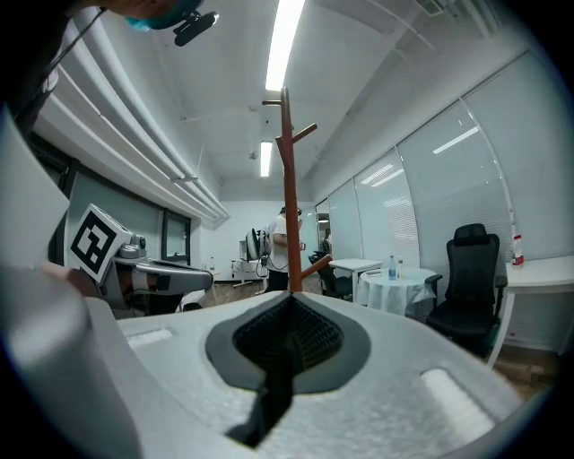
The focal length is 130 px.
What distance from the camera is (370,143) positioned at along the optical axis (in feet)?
6.529

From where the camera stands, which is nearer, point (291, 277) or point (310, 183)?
point (291, 277)

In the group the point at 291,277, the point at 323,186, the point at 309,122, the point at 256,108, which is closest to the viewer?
the point at 291,277

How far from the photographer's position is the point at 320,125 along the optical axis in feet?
7.761

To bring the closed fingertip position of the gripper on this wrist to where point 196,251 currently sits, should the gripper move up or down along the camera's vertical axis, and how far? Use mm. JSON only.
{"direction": "down", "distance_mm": 526}

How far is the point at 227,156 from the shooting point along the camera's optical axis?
3041mm

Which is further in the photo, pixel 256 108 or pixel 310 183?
pixel 310 183

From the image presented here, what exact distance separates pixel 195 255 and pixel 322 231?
11.958 ft

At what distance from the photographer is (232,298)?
2.874m

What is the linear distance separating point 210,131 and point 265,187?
7.966ft

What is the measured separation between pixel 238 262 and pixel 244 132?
3468 mm

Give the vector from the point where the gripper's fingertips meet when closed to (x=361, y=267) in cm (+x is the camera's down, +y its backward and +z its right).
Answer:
(51.7, -158.2, 98.9)

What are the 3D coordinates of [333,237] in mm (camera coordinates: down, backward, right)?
(289, -3441, 1125)

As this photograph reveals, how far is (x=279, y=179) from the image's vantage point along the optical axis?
4.483m

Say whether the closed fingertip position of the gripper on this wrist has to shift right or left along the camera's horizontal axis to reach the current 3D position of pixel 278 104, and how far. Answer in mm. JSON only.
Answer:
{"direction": "left", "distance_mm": 39}

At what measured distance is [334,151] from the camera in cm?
317.1

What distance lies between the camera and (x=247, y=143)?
8.894 ft

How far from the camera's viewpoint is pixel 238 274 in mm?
3903

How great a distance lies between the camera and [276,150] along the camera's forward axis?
310.8 centimetres

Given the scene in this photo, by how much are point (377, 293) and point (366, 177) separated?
200.9cm

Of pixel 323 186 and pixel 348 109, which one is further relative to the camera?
pixel 323 186

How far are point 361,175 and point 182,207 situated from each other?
3.407 metres

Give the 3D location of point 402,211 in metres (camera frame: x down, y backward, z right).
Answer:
(-0.206, -1.549, 1.542)

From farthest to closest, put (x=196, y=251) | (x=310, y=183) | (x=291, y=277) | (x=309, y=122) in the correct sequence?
(x=310, y=183) → (x=196, y=251) → (x=309, y=122) → (x=291, y=277)

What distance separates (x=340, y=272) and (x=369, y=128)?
308.2cm

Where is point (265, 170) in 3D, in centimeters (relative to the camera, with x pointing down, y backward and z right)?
(-128.7, -298.8, -58.4)

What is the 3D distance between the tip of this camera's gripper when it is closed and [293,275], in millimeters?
228
